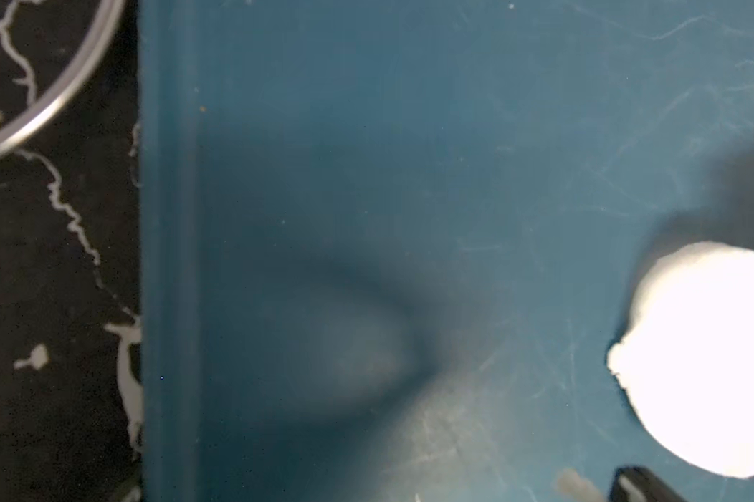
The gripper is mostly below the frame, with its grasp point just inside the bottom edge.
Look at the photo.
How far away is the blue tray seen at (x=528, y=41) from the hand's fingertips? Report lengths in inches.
It's 4.3 inches.
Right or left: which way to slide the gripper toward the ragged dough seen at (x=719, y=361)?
right
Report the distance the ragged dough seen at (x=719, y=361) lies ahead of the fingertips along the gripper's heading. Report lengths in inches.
Roughly 2.0 inches.
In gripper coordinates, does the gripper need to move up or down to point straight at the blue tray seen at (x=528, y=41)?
You'd move up.
